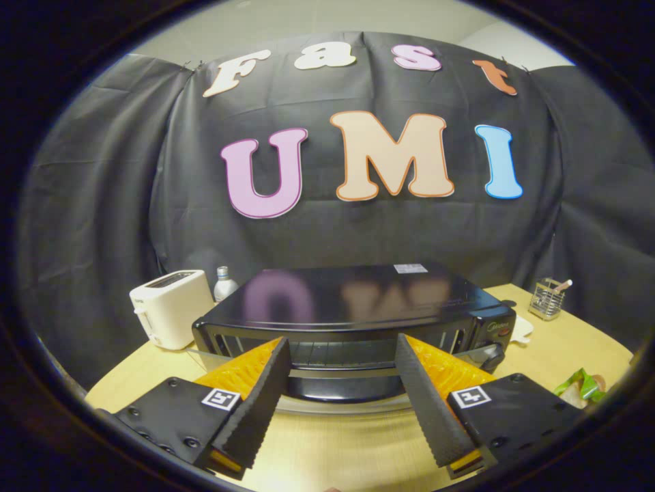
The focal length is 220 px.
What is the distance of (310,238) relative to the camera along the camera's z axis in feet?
2.124

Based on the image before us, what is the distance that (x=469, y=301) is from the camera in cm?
19.1

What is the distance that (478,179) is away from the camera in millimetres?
560

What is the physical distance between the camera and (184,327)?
0.400 metres

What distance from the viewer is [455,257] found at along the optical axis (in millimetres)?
614

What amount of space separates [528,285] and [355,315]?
881 millimetres

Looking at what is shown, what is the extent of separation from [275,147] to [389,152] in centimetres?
33.8

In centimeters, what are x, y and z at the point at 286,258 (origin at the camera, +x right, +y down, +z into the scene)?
(-12.5, 4.3, 66.6)

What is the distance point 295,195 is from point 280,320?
0.500 metres

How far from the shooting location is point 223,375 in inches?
3.34

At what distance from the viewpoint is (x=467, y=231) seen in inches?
23.44

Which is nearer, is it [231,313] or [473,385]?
[473,385]

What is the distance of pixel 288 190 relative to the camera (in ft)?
2.057

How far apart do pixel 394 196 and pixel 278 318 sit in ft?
1.718

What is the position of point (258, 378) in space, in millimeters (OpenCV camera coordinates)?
(-35, 72, 86)

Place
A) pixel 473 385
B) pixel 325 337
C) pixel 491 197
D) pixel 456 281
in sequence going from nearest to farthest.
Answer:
1. pixel 473 385
2. pixel 325 337
3. pixel 456 281
4. pixel 491 197

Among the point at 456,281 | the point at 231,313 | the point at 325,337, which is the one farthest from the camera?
the point at 456,281

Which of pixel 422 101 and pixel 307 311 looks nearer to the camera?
pixel 307 311

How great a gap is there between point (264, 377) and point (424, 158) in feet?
2.224

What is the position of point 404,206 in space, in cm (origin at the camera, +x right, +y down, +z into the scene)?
(21.8, -13.3, 60.2)

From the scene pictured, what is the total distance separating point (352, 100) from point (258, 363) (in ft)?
2.454

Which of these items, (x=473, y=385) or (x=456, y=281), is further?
(x=456, y=281)

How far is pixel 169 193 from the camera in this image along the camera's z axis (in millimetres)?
664
